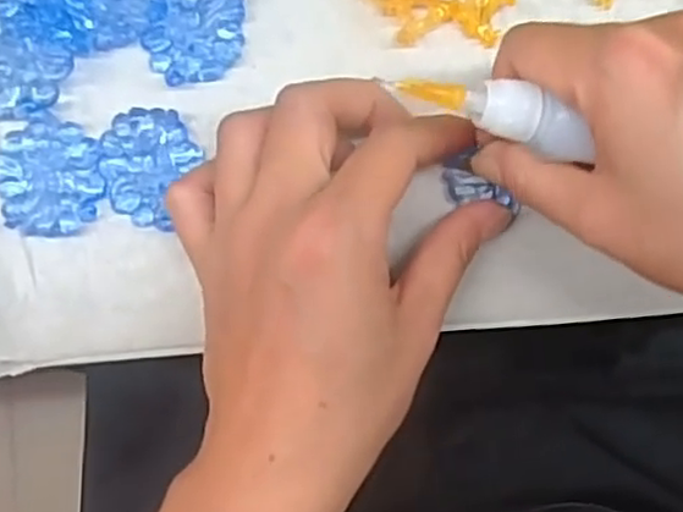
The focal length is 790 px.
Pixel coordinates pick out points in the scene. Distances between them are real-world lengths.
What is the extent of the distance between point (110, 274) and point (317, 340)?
8.7 centimetres

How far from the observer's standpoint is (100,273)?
10.48 inches

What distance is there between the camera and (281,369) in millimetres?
214

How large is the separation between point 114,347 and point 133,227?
0.124 feet

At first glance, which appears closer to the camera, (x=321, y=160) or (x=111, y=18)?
(x=321, y=160)

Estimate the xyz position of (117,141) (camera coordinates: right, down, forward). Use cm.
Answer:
(-6.8, -3.6, 26.4)

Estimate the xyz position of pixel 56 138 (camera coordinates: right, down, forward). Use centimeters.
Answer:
(-8.6, -3.7, 26.6)

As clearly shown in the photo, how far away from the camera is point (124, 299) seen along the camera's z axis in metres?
0.264

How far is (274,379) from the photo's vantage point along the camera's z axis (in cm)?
21.5

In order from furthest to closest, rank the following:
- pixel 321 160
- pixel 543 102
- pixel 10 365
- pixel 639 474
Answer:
pixel 639 474 → pixel 10 365 → pixel 321 160 → pixel 543 102

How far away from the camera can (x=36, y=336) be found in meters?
0.261

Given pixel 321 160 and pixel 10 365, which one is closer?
pixel 321 160

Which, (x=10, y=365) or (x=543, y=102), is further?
(x=10, y=365)

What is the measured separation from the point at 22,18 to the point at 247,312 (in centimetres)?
11.6

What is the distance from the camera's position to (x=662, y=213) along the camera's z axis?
0.181m

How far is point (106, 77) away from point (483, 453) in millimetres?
236

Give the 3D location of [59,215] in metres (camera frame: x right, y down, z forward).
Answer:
(-0.084, -0.012, 0.260)

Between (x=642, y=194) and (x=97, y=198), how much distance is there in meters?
0.169

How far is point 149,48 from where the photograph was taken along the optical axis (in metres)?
0.269

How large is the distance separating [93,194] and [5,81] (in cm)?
4.2

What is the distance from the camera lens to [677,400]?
0.365 m

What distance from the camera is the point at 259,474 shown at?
213 millimetres

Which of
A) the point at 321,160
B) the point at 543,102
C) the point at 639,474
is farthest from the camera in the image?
the point at 639,474
